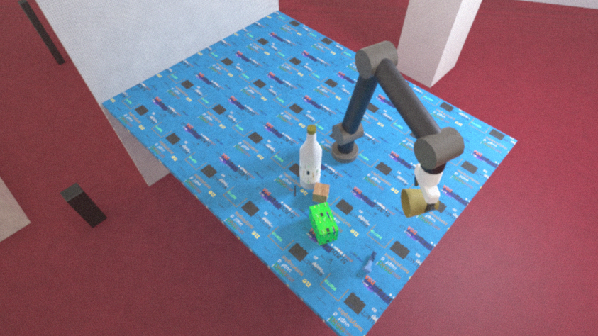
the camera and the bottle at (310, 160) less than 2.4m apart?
yes
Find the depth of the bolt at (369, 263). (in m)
1.16m
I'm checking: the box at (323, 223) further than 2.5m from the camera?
no
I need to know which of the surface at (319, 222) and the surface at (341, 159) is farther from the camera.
the surface at (341, 159)
